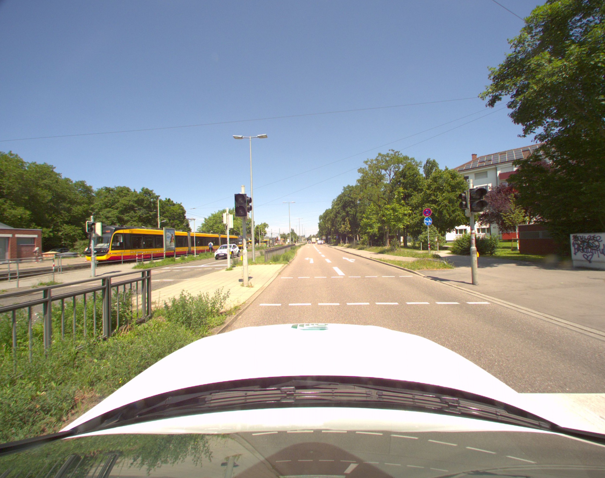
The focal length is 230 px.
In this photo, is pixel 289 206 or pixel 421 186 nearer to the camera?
pixel 421 186

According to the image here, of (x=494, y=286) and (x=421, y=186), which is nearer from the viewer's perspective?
(x=494, y=286)

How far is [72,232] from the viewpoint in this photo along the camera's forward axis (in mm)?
60277

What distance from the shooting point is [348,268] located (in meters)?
12.2

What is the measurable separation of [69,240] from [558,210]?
89.0m

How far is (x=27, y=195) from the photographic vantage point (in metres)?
45.6

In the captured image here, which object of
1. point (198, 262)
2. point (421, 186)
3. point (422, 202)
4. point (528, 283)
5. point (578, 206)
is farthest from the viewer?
point (421, 186)

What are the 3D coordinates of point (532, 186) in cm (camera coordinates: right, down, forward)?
(1178, -262, 1183)

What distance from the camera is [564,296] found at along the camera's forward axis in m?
5.45

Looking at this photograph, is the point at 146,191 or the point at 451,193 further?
the point at 146,191

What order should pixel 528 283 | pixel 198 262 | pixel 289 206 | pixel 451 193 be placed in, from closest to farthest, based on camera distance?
pixel 528 283 < pixel 198 262 < pixel 451 193 < pixel 289 206

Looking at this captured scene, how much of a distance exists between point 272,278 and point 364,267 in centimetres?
553

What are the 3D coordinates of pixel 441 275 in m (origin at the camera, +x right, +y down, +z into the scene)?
(5.39, 1.48, 9.01)

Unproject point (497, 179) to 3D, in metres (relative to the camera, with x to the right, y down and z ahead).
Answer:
(35.25, -10.64, 41.87)

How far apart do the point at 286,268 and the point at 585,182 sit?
15.3m

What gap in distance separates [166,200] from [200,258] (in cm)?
6200

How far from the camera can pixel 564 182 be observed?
10.3 m

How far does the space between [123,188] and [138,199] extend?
7673mm

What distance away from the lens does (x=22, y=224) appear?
4421 cm

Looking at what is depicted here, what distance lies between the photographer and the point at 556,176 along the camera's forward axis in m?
12.5

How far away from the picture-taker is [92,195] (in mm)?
66683

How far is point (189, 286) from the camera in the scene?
25.1 feet

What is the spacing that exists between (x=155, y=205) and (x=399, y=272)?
60.6 metres
